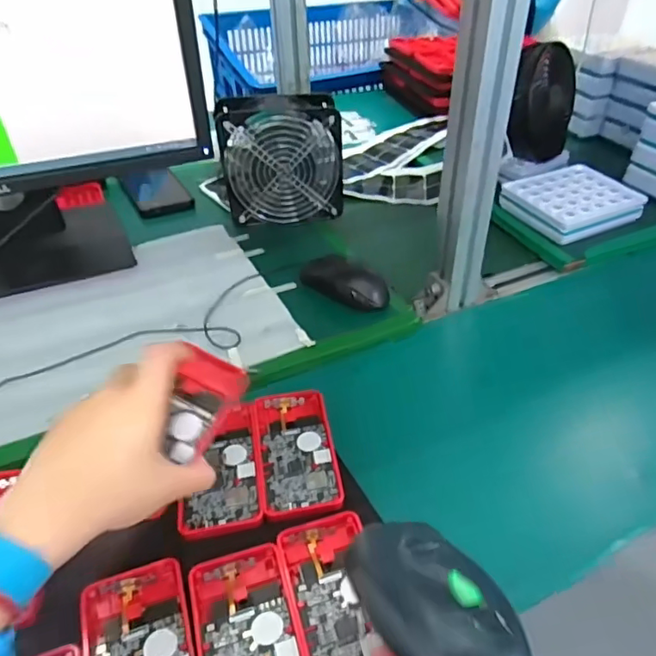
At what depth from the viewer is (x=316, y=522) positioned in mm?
399

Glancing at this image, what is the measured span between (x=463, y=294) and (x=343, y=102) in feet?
2.730

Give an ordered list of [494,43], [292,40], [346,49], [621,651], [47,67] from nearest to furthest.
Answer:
[494,43], [47,67], [292,40], [621,651], [346,49]

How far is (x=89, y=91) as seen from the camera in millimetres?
615

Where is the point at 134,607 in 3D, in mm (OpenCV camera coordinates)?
(-126, 185, 362)

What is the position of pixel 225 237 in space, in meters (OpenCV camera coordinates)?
(-0.130, -0.115, 0.732)

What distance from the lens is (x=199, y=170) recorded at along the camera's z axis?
87.6 centimetres

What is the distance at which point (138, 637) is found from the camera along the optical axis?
34.3 centimetres

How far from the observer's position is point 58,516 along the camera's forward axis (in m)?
0.283

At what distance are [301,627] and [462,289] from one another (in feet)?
1.306

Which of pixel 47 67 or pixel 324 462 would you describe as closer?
pixel 324 462

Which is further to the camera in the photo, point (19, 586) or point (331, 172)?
point (331, 172)

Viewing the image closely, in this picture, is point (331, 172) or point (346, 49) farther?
point (346, 49)

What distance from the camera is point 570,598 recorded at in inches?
46.41

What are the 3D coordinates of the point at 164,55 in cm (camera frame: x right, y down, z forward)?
(-17.0, -28.7, 62.4)

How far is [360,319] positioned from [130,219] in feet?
1.267

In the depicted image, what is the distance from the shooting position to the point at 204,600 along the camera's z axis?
0.362 m

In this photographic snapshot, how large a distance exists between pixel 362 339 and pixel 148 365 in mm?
260

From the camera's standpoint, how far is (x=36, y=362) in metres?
0.565

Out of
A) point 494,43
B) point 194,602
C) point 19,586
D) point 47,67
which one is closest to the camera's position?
point 19,586

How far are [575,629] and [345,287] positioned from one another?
1064mm

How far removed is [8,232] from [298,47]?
47.7 centimetres

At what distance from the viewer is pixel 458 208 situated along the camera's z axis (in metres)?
0.552
